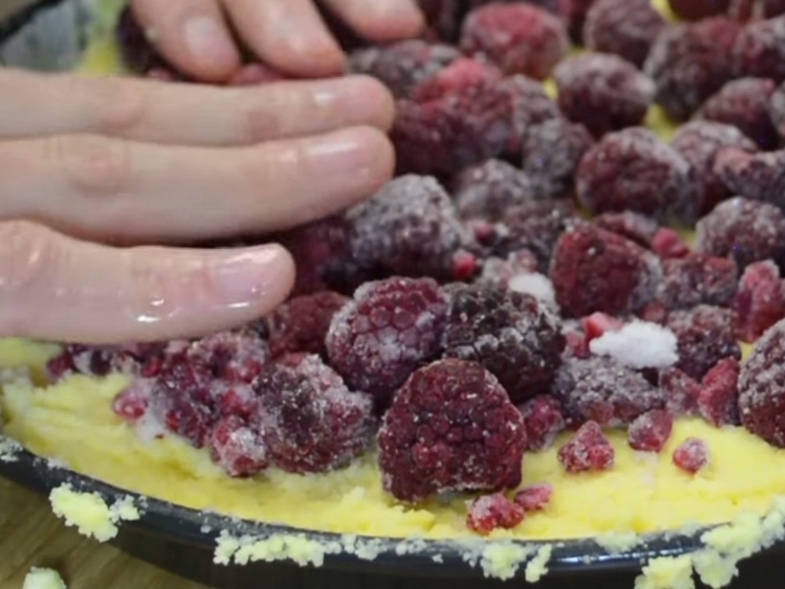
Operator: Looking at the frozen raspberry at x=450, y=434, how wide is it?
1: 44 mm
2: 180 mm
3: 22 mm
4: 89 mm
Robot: 3
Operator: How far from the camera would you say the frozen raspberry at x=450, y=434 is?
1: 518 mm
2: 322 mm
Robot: 2
